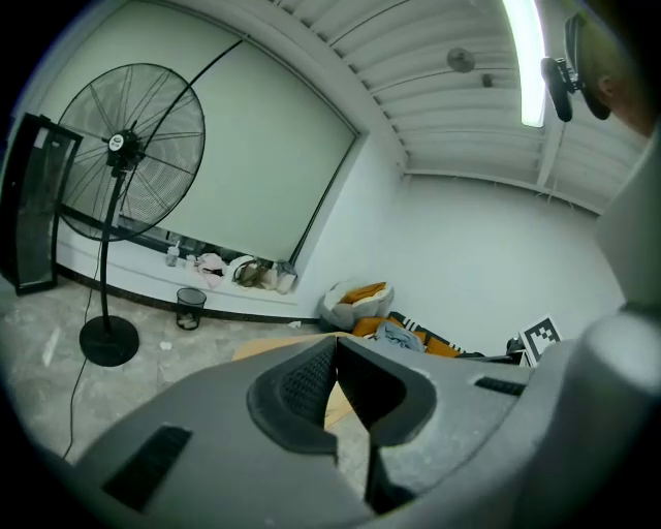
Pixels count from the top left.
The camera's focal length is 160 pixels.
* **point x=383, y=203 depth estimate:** 2102 mm.
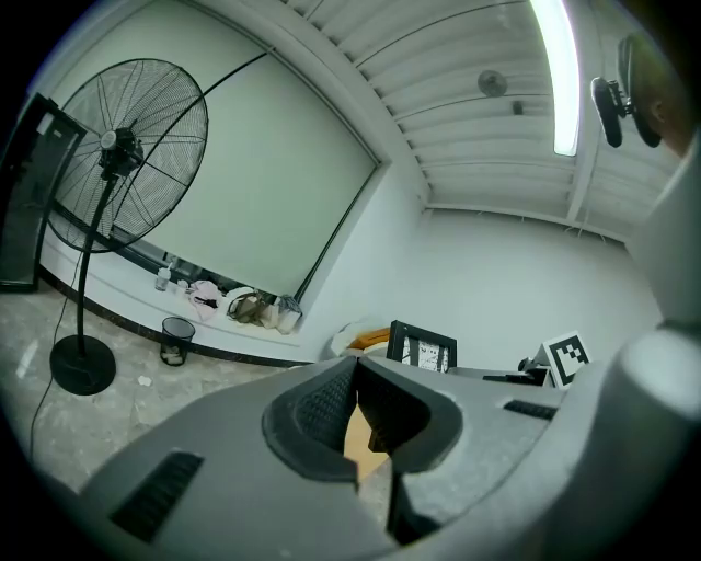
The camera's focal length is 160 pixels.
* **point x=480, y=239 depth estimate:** 1691 mm.
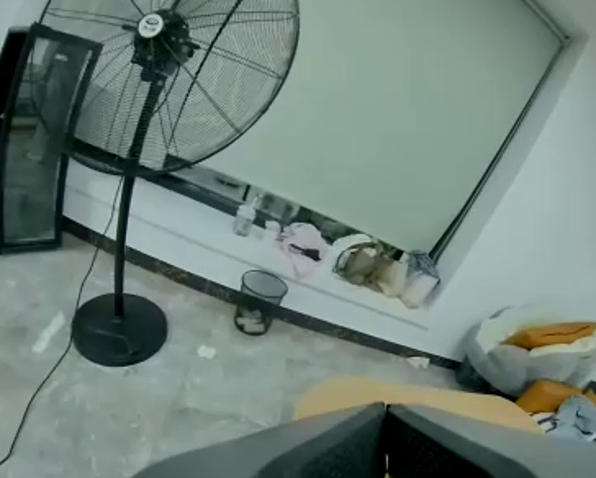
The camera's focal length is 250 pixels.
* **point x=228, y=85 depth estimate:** 829 mm.
